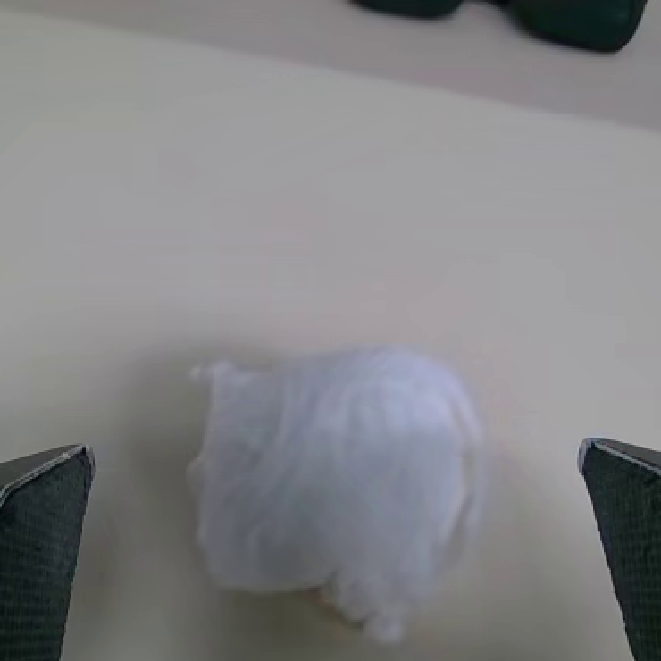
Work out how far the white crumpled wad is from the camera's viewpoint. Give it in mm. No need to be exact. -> Somewhere near 112 mm.
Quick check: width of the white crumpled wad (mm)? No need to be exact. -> About 47 mm, judging by the image.
